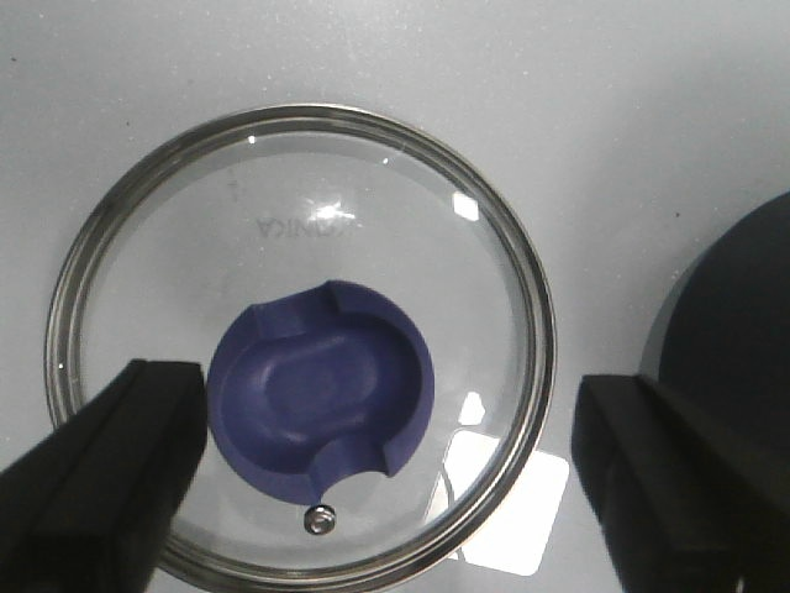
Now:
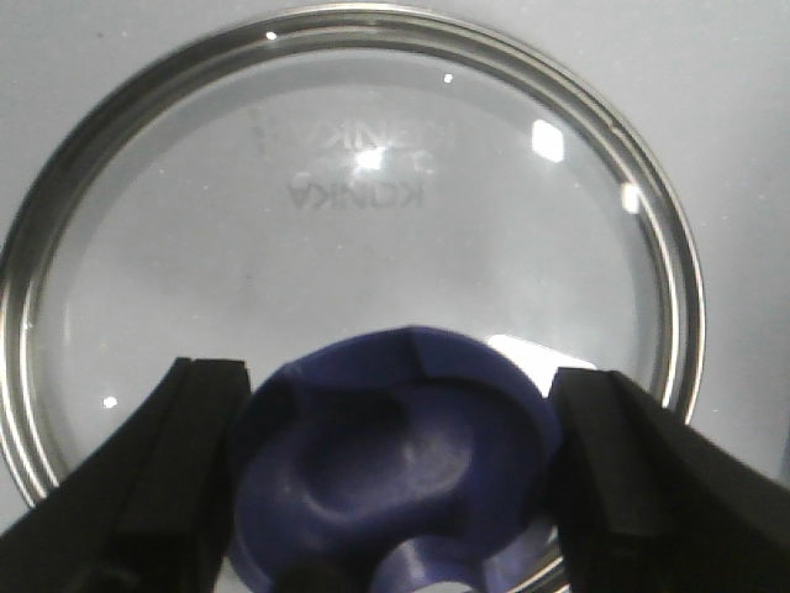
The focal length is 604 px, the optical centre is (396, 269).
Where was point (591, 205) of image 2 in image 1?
[468, 231]
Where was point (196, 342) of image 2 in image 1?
[189, 338]
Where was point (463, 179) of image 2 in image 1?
[378, 215]
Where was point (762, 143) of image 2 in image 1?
[577, 187]
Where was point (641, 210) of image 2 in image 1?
[501, 234]
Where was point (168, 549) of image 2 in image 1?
on the gripper
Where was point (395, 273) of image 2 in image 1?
hidden
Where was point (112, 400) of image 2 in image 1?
hidden
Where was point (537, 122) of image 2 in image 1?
[426, 176]
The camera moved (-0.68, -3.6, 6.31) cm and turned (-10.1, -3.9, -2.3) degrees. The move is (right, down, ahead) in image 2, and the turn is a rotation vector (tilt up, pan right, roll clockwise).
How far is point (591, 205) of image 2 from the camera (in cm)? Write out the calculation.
In image 1: (468, 231)
Lens distortion: small
Without the rotation = (468, 231) rotated by (10.1, 3.9, 2.3) degrees = (516, 125)
Disparity in y = 125 − 205 = -80 px
Pixels from centre = 125 − 269 = -144 px
Depth = (focal length × move down − pixels from centre × move ahead) ÷ disparity = (604 × (-3.6) − (-144) × 6.31) ÷ (-80) = (-2174.4 − (-908.64)) ÷ (-80) = -1265.76 ÷ (-80) = 15.8 cm
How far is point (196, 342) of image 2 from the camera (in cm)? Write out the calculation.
In image 1: (189, 338)
Lens distortion: small
Without the rotation = (189, 338) rotated by (10.1, 3.9, 2.3) degrees = (234, 223)
Disparity in y = 223 − 342 = -119 px
Pixels from centre = 223 − 269 = -46 px
Depth = (focal length × move down − pixels from centre × move ahead) ÷ disparity = (604 × (-3.6) − (-46) × 6.31) ÷ (-119) = (-2174.4 − (-290.26)) ÷ (-119) = -1884.14 ÷ (-119) = 15.8 cm
